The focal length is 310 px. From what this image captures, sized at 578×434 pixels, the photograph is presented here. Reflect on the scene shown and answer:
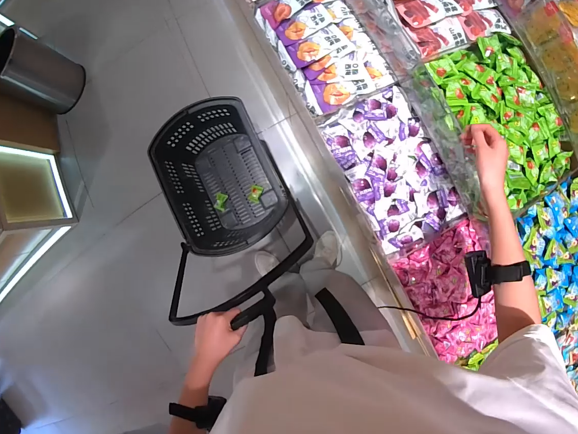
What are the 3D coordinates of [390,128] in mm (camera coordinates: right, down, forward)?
(227, -203, 670)

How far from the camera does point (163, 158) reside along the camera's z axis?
1.014 metres

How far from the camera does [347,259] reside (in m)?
1.356

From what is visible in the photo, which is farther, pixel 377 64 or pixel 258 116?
pixel 258 116

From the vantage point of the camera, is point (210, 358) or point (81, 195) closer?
point (210, 358)

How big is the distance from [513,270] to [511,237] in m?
0.049

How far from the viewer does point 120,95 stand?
4.390ft

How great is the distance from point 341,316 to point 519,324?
1.045 feet

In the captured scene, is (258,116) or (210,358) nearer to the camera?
(210,358)

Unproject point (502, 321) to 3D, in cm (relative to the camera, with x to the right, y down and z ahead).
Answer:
(28.1, 14.5, 33.4)

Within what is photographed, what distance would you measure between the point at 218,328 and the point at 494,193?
469 mm

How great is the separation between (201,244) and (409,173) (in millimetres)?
682

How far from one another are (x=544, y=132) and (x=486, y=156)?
0.923 ft

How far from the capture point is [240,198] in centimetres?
134.0

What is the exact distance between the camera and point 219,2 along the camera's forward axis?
133.1 cm

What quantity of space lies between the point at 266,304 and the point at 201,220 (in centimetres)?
66.5

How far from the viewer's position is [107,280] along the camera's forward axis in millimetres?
1371

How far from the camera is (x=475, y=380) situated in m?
0.218

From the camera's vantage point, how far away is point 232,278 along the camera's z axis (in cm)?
136.5

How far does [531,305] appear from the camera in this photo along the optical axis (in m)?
0.308

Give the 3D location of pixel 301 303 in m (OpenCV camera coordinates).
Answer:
(0.039, 0.311, 1.110)
